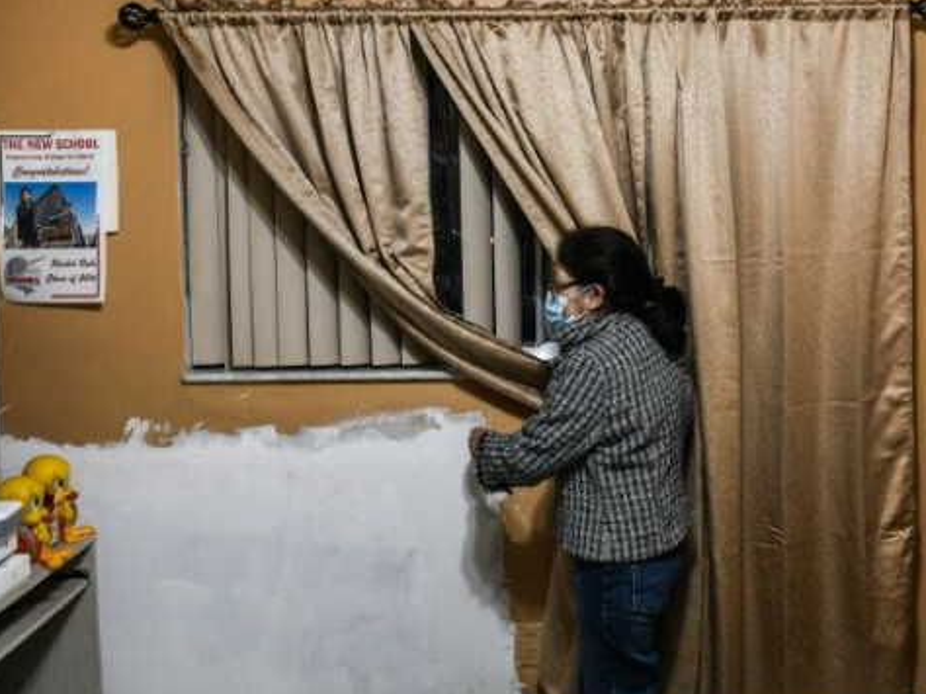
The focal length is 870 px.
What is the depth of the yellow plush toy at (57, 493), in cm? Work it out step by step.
Opposite edges: (38, 455), (81, 539)
True span ≈ 23.2 cm
Span in pixels = √((81 − 38)² + (539 − 455)²) = 94 px
Distance from the camera = focal length × true span ÷ span in pixels = 870 × 23.2 ÷ 94 = 214.7 cm
